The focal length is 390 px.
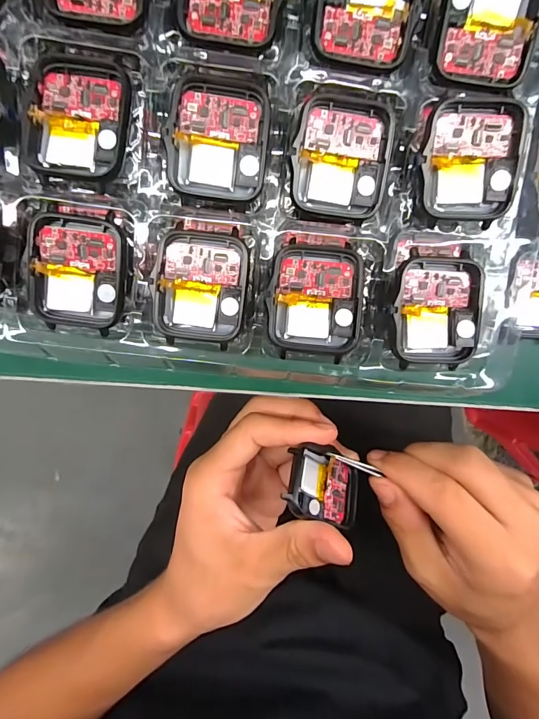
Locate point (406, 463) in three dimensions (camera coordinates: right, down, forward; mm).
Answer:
(72, 54, 209)

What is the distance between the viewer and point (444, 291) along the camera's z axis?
0.162 m

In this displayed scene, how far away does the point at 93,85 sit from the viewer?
143 millimetres

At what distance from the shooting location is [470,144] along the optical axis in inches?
5.89

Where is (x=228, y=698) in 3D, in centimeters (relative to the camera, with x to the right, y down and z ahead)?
(-2.8, 23.5, 28.2)

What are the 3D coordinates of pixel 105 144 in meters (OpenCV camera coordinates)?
(-0.061, -0.080, 0.144)

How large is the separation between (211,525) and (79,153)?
0.179 meters

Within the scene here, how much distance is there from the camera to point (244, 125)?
15.0 centimetres

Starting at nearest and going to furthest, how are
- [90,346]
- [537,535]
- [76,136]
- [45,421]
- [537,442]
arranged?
[76,136], [90,346], [537,535], [537,442], [45,421]

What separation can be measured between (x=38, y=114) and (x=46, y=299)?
6.9 cm

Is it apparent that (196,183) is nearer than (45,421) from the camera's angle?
Yes

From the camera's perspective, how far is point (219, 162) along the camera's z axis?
0.153 meters

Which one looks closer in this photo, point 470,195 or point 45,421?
point 470,195

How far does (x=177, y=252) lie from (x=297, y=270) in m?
0.049

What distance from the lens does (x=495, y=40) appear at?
0.482 feet

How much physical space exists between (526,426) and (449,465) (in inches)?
30.24

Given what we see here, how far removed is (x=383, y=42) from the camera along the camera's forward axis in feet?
0.484

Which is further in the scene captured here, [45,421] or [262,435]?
[45,421]

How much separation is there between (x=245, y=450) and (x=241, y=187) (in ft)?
0.419

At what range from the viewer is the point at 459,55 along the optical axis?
5.86 inches

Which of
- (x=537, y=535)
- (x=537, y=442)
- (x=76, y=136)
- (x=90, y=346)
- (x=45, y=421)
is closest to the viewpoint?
(x=76, y=136)

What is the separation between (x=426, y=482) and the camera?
19.7 cm

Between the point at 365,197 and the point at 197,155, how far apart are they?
68 mm
